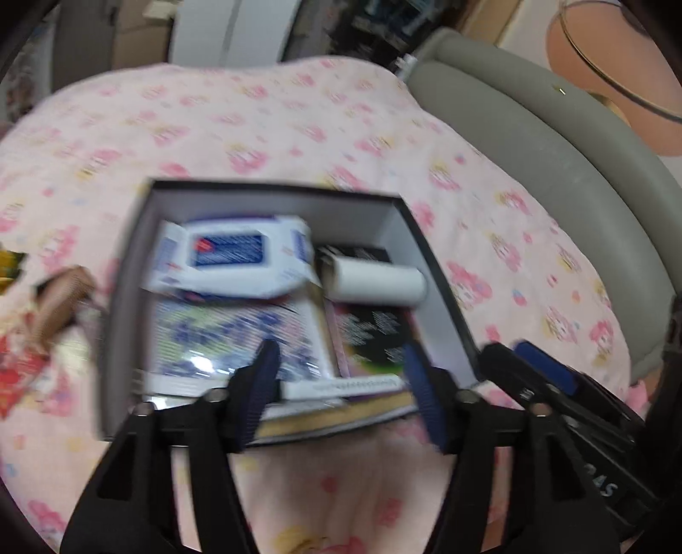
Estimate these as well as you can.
The camera sees point (475, 284) at a depth of 36.2 cm.
Point (368, 307) lies at a distance from point (539, 233) of about 47.2 cm.
From the viewpoint of this photo, point (539, 233) is 45.6 cm away.
In this photo, of point (502, 115) and point (368, 307), the one closer to the camera is point (368, 307).
